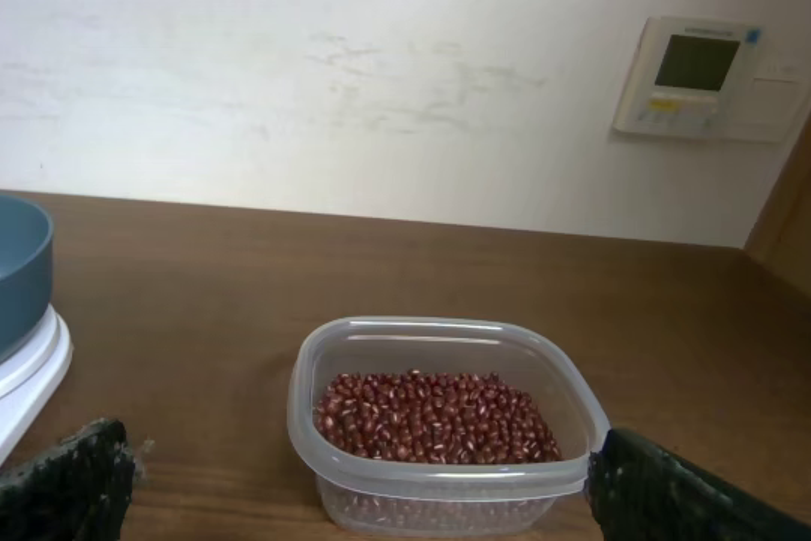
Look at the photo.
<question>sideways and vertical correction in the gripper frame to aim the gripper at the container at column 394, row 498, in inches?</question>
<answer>0.5 in to the right and 4.8 in down.</answer>
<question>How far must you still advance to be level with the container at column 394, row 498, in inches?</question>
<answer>Roughly 3.7 in.</answer>
